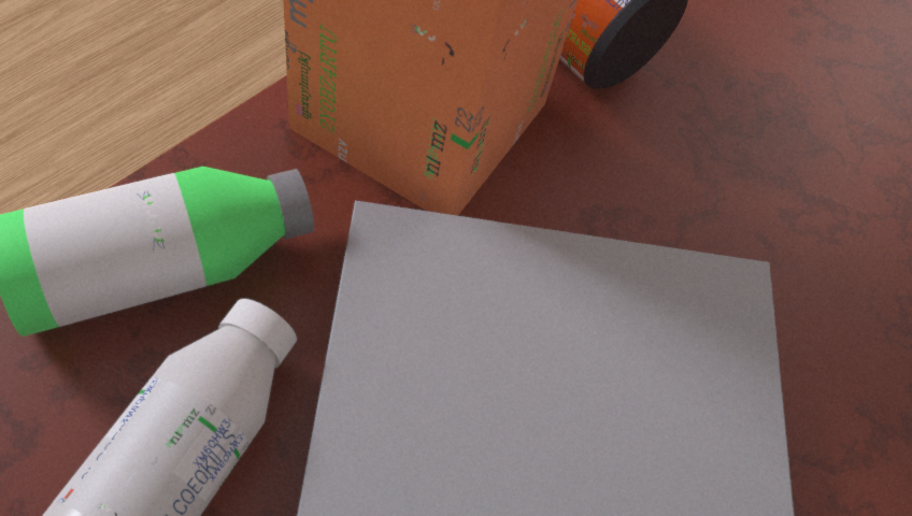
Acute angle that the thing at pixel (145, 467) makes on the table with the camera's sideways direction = 62°
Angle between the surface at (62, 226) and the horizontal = 1°
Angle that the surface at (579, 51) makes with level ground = 88°
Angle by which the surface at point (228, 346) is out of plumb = 66°
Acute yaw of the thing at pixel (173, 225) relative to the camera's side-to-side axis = 22°
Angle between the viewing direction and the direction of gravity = 31°
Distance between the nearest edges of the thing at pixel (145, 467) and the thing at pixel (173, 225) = 1.6cm
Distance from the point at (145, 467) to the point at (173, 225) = 10.2cm
